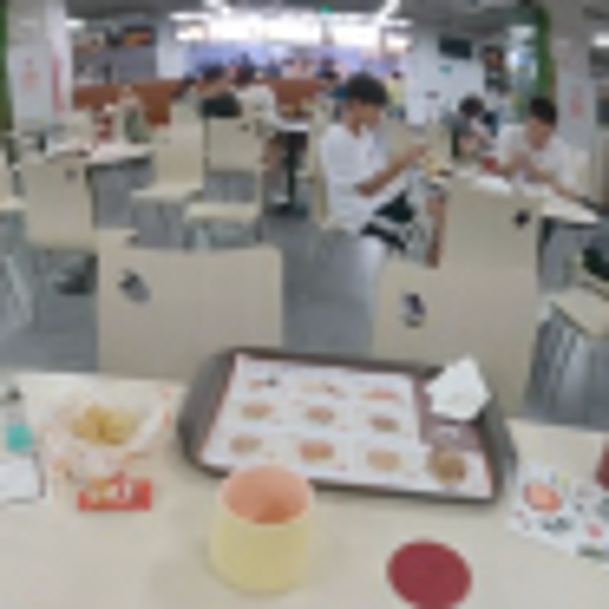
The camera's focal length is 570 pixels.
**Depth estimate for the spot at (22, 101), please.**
approximately 6.39m

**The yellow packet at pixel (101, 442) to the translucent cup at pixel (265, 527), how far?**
approximately 0.28m

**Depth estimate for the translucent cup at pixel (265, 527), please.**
approximately 0.45m

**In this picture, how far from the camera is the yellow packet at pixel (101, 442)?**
approximately 0.63m

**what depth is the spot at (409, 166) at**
approximately 2.72m

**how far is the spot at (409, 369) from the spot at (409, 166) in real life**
approximately 2.02m

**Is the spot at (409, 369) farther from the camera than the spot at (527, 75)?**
no

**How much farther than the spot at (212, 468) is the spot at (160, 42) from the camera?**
approximately 6.96m

